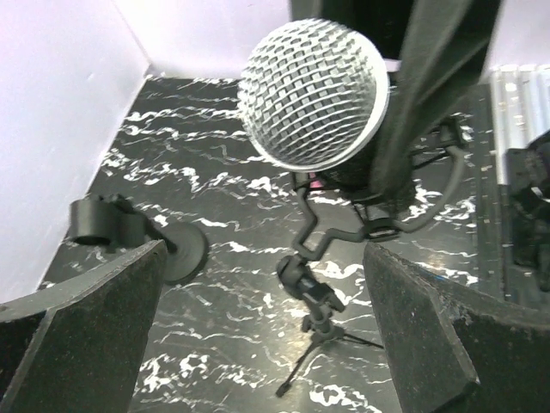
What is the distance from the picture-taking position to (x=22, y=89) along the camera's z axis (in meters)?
0.54

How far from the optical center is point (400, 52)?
0.588 feet

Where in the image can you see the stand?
(314, 296)

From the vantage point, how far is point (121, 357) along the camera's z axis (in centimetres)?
10.4

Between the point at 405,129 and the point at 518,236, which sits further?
the point at 518,236

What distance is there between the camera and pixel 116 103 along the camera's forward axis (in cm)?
73.8

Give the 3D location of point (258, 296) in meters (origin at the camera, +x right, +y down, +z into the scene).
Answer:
(-0.016, 0.133, 0.516)

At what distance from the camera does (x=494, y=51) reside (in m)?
0.61

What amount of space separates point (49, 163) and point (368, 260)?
0.64 metres

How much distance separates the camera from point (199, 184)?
2.079ft

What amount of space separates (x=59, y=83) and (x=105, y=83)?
0.11m

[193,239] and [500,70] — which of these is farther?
[500,70]

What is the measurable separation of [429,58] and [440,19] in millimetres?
13

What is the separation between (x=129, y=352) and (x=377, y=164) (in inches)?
4.69

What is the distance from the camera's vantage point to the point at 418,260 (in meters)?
0.50

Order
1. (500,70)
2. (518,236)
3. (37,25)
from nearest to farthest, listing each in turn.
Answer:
(518,236) < (37,25) < (500,70)

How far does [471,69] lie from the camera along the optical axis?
15.6 cm

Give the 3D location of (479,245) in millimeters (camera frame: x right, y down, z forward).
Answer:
(313, 54, 494)
